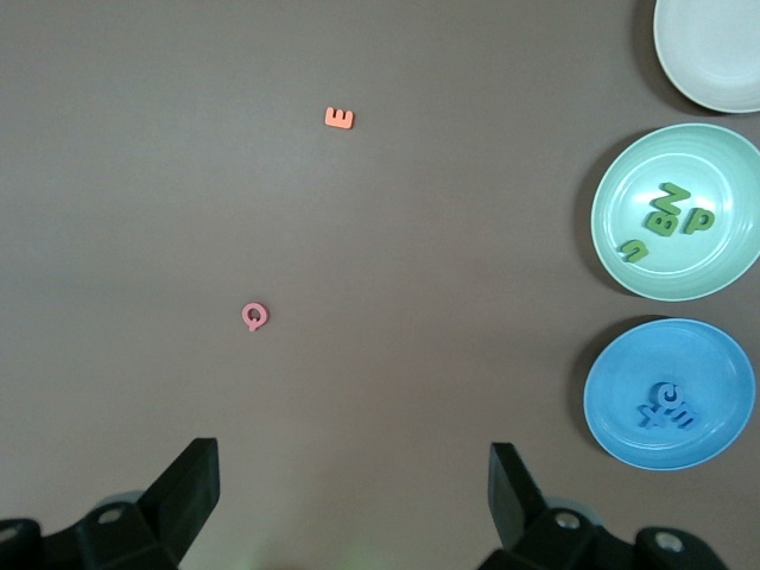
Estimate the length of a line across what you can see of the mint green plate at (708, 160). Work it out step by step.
Real size ≈ 19.9 cm
Edge pixels: (675, 125), (675, 301)
Size in pixels = 301 − 125 = 176 px
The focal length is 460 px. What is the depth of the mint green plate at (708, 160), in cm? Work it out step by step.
Distance from the camera = focal length × real size / size in pixels = 460 × 19.9 / 176 = 52.0 cm
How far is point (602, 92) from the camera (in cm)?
51.9
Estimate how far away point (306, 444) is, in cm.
63.6
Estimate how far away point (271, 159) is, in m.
0.567
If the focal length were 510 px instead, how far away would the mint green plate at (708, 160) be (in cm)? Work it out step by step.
Distance from the camera = focal length × real size / size in pixels = 510 × 19.9 / 176 = 57.7 cm
